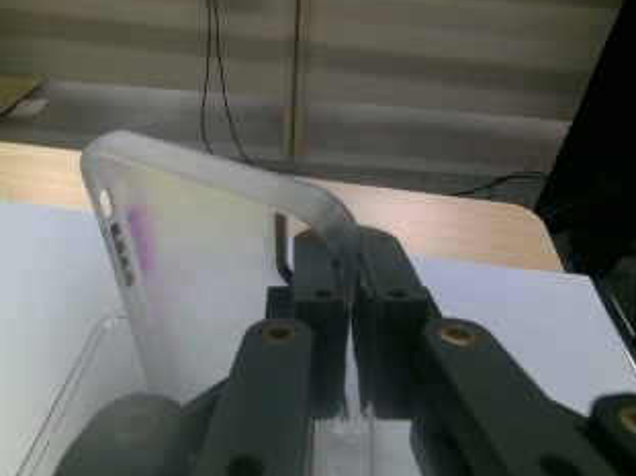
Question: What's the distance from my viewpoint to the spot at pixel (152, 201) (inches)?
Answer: Approximately 4.1 inches

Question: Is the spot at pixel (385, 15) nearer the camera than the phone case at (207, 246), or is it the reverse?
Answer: The phone case at (207, 246)

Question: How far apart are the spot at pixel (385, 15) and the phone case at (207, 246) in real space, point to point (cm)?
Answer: Approximately 130.6 centimeters

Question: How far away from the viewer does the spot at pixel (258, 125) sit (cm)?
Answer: Approximately 153.3 centimeters

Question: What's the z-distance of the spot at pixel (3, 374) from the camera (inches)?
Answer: Approximately 8.4 inches

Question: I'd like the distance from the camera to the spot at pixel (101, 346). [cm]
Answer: Approximately 22.9 centimeters

